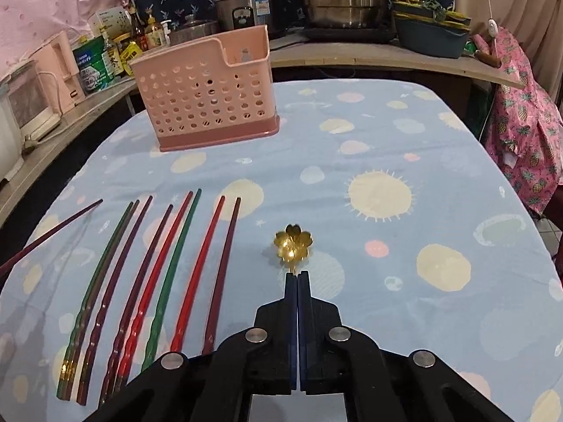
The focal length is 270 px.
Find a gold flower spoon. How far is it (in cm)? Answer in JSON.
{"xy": [293, 247], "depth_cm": 20.2}
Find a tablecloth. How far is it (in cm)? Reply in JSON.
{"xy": [426, 183], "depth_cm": 25.6}
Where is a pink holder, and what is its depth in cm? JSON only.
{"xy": [203, 97], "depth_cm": 31.0}
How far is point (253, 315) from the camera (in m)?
0.181
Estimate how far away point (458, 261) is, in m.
0.188
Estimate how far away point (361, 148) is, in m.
0.308
